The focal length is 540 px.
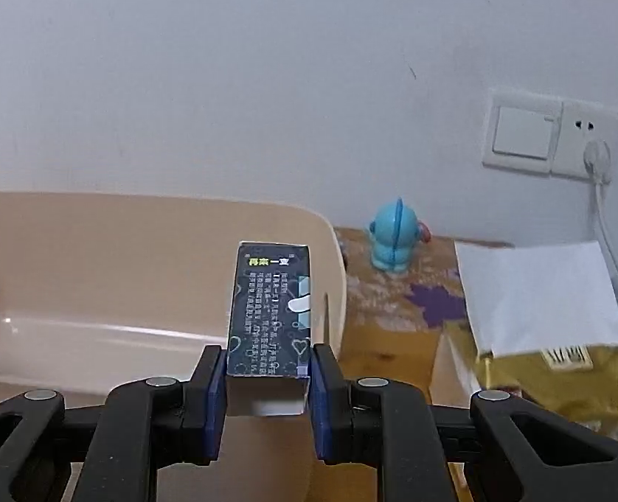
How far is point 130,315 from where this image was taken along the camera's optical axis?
418 millimetres

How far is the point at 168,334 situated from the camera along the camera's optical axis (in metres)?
0.420

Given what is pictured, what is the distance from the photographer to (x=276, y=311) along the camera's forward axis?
0.471ft

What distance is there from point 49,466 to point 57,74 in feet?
1.997

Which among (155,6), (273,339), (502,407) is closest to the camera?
(502,407)

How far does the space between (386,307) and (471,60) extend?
282 mm

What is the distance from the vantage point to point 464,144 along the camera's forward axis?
1.950 ft

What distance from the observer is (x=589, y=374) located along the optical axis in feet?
1.018

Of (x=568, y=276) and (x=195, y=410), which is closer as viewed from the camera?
(x=195, y=410)

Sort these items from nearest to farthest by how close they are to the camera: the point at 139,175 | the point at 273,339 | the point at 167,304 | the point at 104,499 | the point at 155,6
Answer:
1. the point at 104,499
2. the point at 273,339
3. the point at 167,304
4. the point at 155,6
5. the point at 139,175

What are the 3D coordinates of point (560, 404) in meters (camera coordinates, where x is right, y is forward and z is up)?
(0.146, 0.288, -0.088)

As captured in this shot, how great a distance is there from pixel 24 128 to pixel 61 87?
0.252 feet

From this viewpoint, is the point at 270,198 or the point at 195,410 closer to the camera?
the point at 195,410

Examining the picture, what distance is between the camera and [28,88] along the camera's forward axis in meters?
0.583

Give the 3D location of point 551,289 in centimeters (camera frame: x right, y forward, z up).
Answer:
(16.8, 35.7, -2.7)

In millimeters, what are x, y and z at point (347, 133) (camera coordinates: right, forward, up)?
(43, 595, 128)

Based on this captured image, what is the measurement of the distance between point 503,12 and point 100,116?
46.8cm

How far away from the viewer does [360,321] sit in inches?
18.46

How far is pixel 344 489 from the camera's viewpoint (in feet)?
1.012

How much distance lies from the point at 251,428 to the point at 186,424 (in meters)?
0.128

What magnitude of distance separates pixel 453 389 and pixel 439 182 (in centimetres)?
32.8

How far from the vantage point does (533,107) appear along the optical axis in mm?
567

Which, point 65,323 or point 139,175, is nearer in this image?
point 65,323
